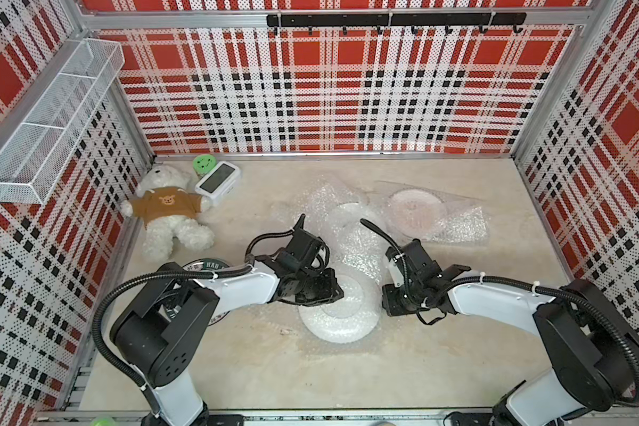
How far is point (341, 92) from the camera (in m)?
1.120
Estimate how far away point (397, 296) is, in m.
0.820
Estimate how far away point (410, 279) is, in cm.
73.1
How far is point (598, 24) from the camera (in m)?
0.905
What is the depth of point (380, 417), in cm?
78.1
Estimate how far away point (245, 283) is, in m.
0.588
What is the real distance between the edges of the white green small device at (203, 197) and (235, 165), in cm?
13.2
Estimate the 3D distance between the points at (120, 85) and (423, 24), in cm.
81.0
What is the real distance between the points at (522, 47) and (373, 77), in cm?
38.2
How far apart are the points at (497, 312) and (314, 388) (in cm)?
43.1
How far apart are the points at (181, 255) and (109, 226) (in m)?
0.239
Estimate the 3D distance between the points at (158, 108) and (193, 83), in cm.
14.5
